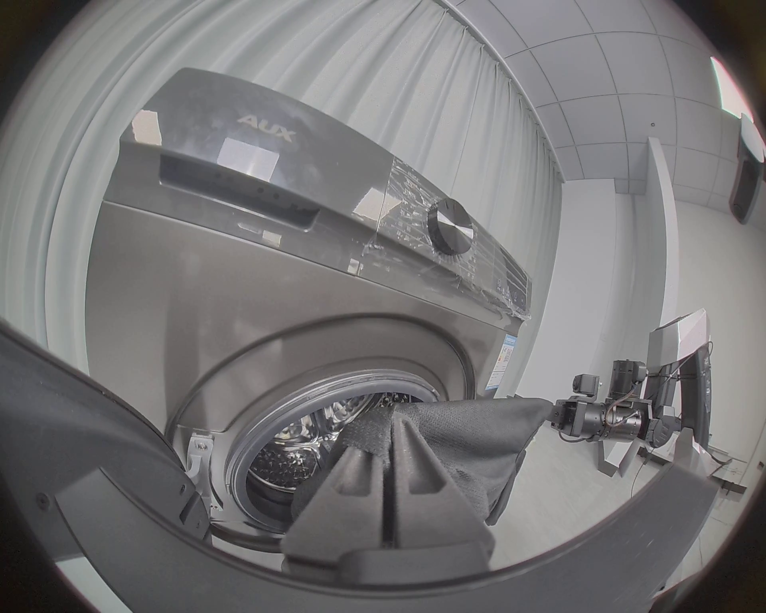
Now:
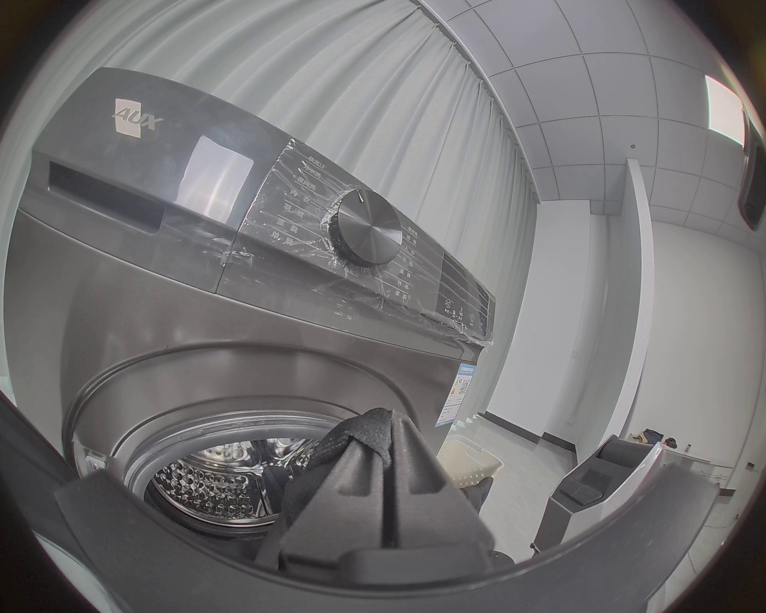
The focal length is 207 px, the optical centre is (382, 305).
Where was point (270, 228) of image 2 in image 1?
[395, 228]
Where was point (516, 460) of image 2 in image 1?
[545, 440]
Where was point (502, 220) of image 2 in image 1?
[528, 202]
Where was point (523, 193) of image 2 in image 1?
[547, 173]
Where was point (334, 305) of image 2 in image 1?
[430, 284]
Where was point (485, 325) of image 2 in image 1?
[525, 301]
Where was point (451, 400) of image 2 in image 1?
[498, 367]
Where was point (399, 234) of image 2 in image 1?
[470, 231]
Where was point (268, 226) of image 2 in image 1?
[394, 227]
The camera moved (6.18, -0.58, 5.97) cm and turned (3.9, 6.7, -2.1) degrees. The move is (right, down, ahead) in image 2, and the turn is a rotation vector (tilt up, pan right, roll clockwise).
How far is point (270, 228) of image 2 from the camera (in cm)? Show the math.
Same point in image 1: (395, 228)
Lens distortion: too large to triangulate
Depth by eye ≈ 11.4 cm
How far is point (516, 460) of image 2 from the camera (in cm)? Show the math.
Same point in image 1: (545, 440)
Lens distortion: too large to triangulate
Depth by eye ≈ 124.5 cm
